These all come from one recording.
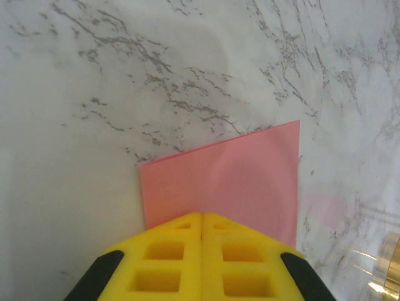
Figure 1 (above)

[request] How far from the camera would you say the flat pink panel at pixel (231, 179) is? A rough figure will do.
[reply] 103 millimeters.
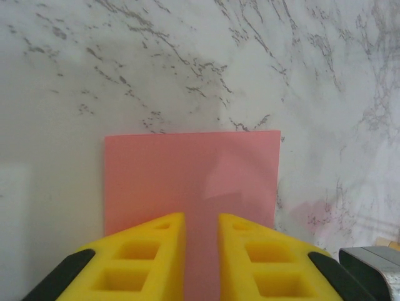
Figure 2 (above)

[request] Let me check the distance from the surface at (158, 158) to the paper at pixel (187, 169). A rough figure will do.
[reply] 14 millimeters.
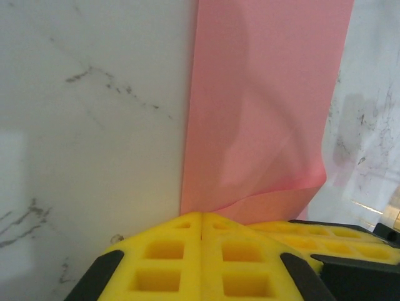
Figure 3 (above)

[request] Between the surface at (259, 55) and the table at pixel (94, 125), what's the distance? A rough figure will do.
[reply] 63 millimeters.
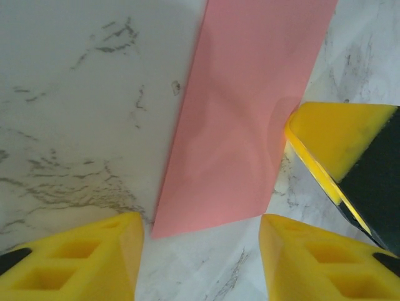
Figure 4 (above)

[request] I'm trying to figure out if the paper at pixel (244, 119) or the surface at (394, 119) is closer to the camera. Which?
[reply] The surface at (394, 119).
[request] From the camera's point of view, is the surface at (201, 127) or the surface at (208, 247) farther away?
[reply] The surface at (208, 247).
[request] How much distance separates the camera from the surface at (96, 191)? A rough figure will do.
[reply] 80 millimeters.
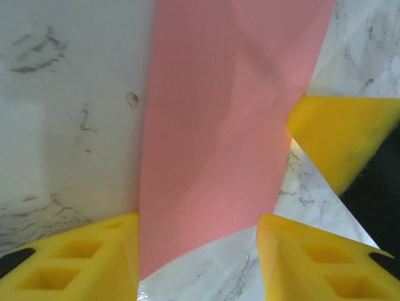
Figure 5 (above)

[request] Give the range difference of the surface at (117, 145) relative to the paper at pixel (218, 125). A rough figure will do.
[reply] -25 millimeters.
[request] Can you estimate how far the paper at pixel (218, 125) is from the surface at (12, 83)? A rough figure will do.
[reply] 70 millimeters.
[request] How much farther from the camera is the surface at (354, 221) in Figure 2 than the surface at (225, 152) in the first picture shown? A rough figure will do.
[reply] 162 millimeters.
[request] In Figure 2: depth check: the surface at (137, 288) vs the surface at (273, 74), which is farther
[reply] The surface at (273, 74).
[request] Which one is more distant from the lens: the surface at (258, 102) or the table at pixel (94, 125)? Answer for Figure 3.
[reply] The surface at (258, 102).
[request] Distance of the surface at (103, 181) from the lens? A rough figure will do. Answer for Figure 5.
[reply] 78 millimeters.
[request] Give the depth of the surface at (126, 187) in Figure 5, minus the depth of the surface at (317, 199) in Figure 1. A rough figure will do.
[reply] -83 millimeters.
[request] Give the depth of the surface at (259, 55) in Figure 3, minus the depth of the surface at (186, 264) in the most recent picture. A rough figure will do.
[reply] -30 millimeters.
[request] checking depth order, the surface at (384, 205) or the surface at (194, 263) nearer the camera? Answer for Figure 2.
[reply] The surface at (194, 263).
